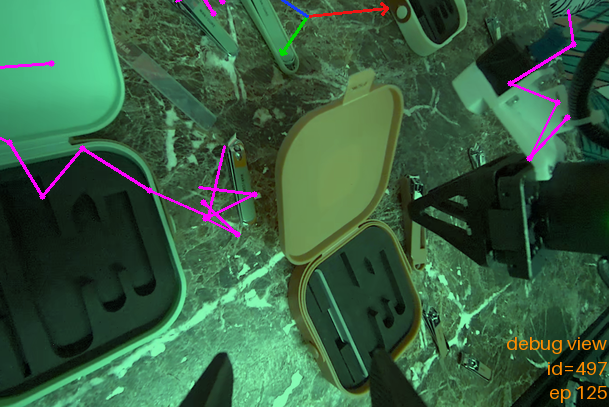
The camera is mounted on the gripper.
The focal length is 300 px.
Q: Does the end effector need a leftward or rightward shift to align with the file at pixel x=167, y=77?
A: Left, I think.
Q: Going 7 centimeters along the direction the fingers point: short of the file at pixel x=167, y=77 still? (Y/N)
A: Y
